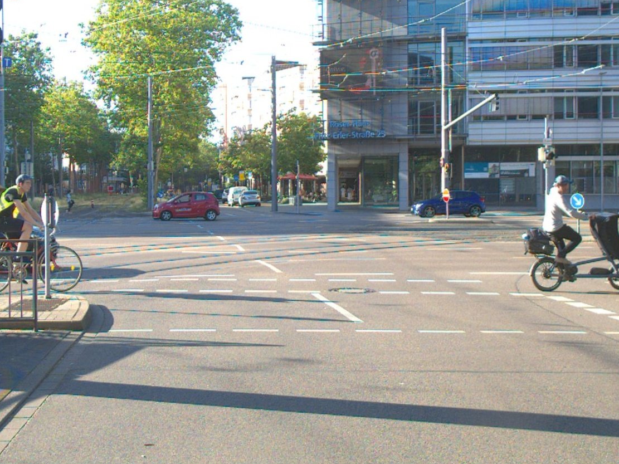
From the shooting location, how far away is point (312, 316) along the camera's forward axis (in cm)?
1128

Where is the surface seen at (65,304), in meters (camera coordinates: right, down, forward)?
(-3.09, 0.89, 11.26)

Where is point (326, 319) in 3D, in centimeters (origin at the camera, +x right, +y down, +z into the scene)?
(21, 102, 1115)

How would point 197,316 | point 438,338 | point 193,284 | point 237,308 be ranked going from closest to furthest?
point 438,338 → point 197,316 → point 237,308 → point 193,284

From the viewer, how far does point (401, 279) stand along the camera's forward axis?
16.0 metres

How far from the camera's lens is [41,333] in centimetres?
962

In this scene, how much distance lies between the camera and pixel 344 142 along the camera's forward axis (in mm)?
64615

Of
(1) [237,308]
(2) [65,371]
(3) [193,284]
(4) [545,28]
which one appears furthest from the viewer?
(4) [545,28]

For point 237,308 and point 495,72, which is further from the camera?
point 495,72

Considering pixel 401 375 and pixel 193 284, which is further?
pixel 193 284

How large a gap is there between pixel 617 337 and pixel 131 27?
6017cm

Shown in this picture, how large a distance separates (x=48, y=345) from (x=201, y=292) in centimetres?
492

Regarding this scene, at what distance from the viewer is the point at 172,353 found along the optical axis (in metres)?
8.65

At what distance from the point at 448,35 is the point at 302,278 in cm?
4836

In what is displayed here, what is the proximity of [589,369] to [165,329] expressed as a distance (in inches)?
177

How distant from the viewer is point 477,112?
201ft

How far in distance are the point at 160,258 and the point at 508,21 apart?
4555cm

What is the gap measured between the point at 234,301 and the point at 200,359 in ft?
14.5

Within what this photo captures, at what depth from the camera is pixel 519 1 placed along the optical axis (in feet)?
199

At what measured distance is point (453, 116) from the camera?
61374 millimetres

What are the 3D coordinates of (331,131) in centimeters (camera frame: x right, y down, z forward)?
(157, -690, 6496)

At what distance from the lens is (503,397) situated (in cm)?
704

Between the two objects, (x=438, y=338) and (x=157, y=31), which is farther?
(x=157, y=31)
